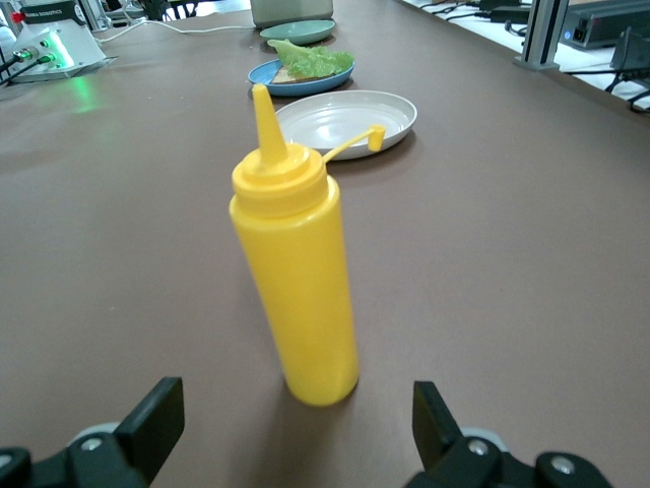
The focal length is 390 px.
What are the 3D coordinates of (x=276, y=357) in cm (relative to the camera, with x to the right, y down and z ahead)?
(-3.5, 7.6, 26.8)

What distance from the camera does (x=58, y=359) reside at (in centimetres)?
28.4

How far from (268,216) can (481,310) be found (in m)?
0.193

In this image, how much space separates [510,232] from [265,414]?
253 millimetres

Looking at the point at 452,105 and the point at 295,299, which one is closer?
the point at 295,299

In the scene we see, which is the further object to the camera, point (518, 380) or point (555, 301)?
point (555, 301)

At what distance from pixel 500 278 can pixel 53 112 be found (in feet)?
2.838

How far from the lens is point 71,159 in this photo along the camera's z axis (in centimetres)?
57.1

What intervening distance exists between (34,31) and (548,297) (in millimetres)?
1244

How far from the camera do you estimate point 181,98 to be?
2.450ft

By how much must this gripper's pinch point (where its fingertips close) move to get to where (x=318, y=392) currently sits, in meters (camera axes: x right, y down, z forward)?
(0.005, 0.026, 0.065)

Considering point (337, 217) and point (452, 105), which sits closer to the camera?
point (337, 217)

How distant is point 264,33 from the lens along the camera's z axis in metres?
1.101

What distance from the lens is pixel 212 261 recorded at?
1.163 ft

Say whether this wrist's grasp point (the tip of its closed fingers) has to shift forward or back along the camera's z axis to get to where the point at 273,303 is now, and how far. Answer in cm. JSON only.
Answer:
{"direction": "forward", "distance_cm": 2.0}

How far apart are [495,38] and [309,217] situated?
0.925 meters

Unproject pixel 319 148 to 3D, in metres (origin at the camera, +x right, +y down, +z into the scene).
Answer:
(-0.010, -0.115, 0.468)

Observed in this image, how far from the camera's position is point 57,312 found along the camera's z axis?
1.059 feet

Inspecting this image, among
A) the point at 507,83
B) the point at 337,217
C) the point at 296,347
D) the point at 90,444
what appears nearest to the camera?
the point at 90,444

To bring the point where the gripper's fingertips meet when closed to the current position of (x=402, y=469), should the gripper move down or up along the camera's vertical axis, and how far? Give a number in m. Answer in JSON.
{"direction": "down", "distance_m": 0.057}

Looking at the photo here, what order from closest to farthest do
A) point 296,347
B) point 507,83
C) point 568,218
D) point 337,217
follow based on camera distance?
1. point 337,217
2. point 296,347
3. point 568,218
4. point 507,83

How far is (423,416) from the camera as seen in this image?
0.131m

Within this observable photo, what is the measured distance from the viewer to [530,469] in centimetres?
10.1

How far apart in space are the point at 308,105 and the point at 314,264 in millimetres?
469

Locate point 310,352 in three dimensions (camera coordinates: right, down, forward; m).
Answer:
(-0.009, 0.055, 0.204)

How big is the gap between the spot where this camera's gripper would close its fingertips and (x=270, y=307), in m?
0.043

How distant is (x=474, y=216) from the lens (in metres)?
0.368
